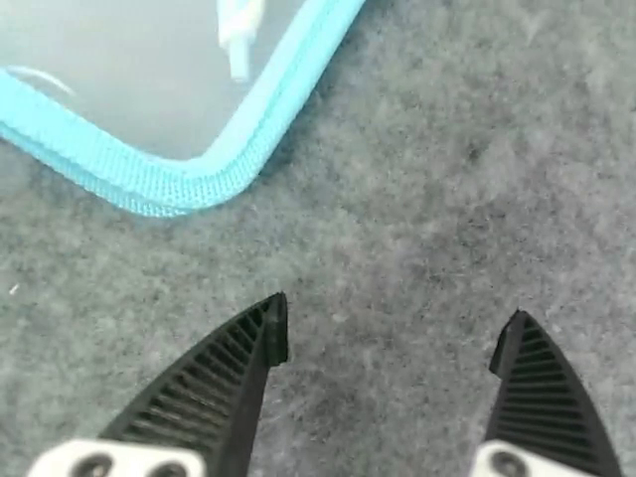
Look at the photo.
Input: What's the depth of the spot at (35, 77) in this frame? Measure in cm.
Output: 12.9 cm or so.
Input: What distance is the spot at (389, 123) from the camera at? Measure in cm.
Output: Close to 14.5 cm.
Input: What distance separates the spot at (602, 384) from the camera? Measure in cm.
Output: Depth: 15.1 cm.
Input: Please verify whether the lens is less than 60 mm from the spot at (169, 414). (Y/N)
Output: N
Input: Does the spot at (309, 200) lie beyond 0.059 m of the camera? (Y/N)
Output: Y
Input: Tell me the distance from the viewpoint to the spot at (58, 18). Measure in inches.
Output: 5.2 in or so.
